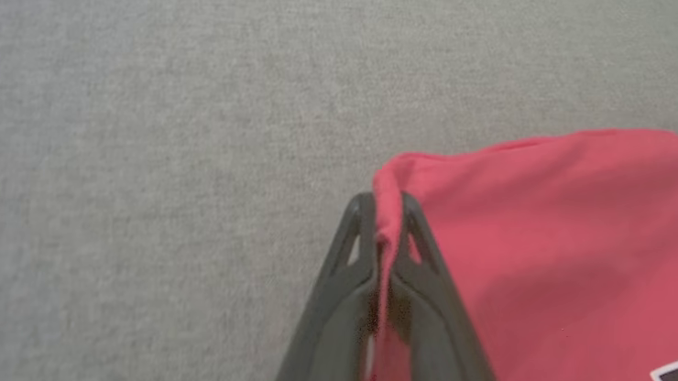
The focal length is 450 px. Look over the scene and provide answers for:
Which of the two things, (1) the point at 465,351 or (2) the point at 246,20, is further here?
(2) the point at 246,20

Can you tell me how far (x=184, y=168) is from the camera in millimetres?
171

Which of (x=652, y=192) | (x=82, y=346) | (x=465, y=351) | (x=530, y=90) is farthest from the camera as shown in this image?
(x=530, y=90)

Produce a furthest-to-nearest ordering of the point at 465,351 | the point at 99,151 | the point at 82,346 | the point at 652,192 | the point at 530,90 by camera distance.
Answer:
the point at 530,90 → the point at 652,192 → the point at 99,151 → the point at 82,346 → the point at 465,351

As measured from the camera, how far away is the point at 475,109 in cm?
21.1

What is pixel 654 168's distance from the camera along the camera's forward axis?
0.197 metres

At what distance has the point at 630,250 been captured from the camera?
184 mm

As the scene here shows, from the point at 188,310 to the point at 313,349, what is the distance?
0.097m

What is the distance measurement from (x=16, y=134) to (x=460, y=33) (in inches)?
7.98

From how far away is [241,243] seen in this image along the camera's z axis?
0.539 feet

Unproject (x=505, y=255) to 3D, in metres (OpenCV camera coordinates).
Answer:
(0.061, 0.024, 0.160)

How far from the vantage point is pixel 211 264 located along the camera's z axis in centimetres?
15.9

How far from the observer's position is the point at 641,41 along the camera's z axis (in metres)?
0.270

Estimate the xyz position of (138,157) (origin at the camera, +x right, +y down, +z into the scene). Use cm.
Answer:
(-7.3, -1.2, 17.0)

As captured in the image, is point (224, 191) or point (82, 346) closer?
point (82, 346)

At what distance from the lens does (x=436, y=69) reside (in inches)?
8.55

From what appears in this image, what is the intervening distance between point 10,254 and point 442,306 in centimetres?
14.2

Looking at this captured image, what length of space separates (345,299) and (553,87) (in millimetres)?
205

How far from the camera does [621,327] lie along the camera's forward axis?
0.175 m

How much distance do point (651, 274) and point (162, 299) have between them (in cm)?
19.9

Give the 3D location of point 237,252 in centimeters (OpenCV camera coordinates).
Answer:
(-3.5, 2.2, 16.3)

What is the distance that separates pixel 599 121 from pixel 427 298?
20.3 cm

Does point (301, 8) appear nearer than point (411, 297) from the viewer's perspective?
No
